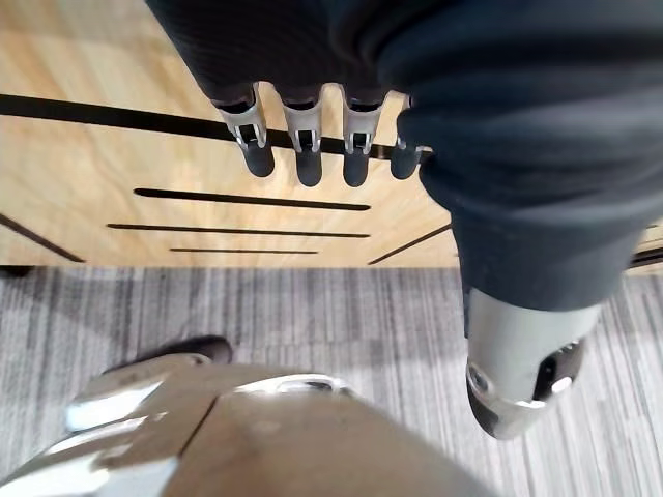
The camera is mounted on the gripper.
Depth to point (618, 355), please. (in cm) ~87.9 cm.
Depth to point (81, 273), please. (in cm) ~56.3 cm.
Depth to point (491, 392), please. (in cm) ~12.3 cm.
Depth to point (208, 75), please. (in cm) ~7.8 cm.
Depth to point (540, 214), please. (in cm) ~6.0 cm.
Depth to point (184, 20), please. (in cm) ~6.2 cm.
